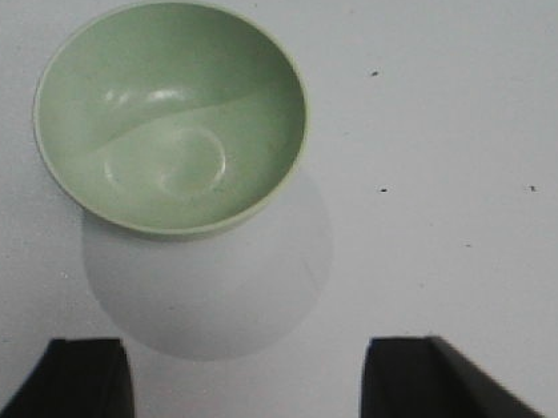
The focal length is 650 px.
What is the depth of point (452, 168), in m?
0.386
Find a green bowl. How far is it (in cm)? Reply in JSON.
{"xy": [172, 107], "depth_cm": 39.2}
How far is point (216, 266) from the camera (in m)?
0.352
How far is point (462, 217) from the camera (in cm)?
37.4
